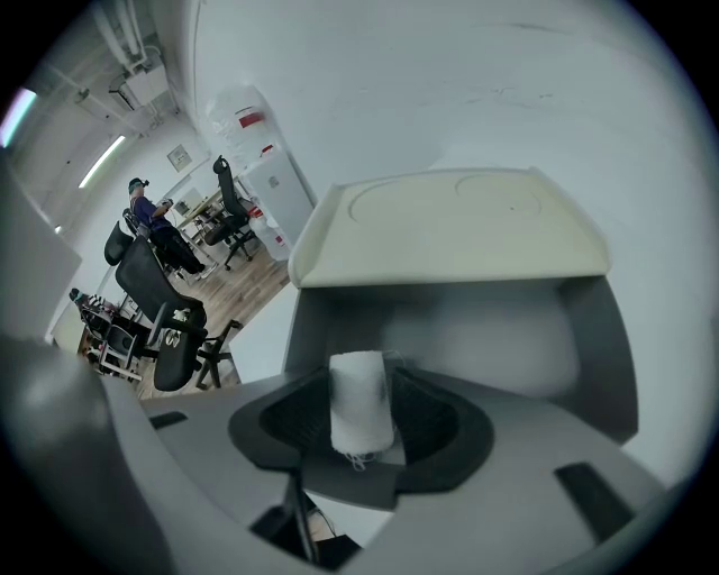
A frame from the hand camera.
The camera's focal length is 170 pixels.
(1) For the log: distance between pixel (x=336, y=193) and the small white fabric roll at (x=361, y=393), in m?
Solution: about 0.185 m
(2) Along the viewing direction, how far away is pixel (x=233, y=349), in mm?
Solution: about 183 mm
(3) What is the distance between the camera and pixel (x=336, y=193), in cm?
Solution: about 16.8 cm
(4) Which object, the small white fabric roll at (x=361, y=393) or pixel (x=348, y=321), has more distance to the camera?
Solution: pixel (x=348, y=321)
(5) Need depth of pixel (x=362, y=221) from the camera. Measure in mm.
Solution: about 132 mm
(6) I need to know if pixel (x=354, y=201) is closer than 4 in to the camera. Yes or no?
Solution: no
